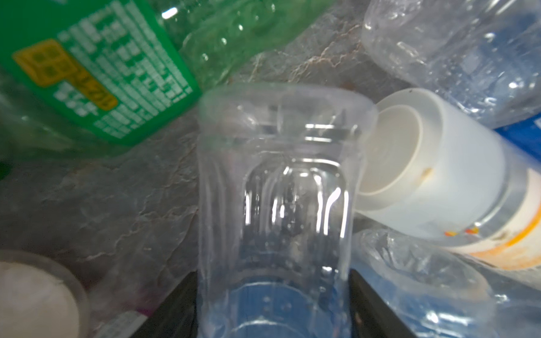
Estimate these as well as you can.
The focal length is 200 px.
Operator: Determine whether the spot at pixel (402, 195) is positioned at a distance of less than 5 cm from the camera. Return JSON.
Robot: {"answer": false}
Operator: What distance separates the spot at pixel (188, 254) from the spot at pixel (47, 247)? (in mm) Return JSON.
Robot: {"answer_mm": 66}
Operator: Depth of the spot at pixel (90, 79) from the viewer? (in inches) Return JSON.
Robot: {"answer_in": 2.2}
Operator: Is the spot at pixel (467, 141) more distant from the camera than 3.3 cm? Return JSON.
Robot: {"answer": true}
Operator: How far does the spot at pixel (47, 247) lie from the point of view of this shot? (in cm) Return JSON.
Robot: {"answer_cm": 9.8}
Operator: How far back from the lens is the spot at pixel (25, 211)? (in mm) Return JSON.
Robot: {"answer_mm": 94}
